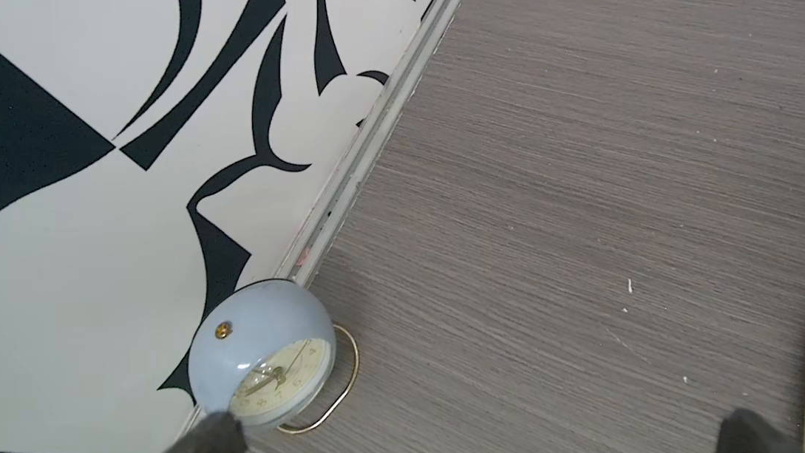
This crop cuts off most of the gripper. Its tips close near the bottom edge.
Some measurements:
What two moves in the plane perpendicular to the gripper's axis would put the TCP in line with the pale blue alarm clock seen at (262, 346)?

left by 12.1 centimeters and down by 13.5 centimeters

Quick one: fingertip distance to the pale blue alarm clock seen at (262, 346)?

23.9 centimeters

